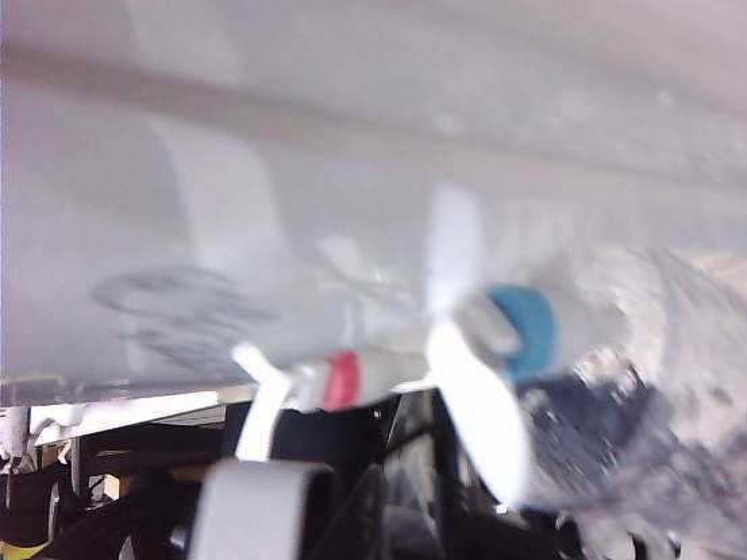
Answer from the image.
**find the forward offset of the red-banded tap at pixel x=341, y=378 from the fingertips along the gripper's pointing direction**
10.5cm from the fingertips.

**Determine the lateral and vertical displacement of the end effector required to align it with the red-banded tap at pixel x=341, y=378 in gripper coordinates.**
Shift 3.0cm to the left and 8.5cm down.

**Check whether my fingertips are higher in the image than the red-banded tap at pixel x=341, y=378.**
No.

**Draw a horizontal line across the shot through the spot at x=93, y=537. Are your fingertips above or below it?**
The fingertips appear above the spot at x=93, y=537 in the shot.

